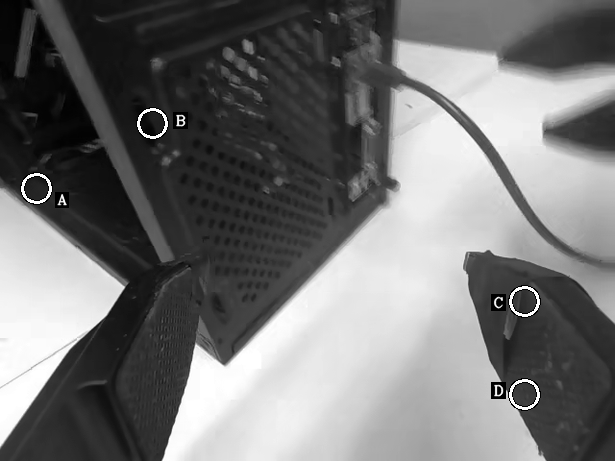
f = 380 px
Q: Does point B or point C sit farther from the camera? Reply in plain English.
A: Between point B and point C, the greater distance from the camera belongs to point B.
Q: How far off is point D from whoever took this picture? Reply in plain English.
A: Point D is at a depth of 2.9 inches.
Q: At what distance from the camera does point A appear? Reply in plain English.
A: From where the picture was taken, point A is about 14.3 inches away.
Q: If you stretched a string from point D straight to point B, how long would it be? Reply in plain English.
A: The distance of point D from point B is about 5.2 inches.
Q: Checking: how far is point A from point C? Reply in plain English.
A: A string stretched from point A to point C would measure 16.7 inches.
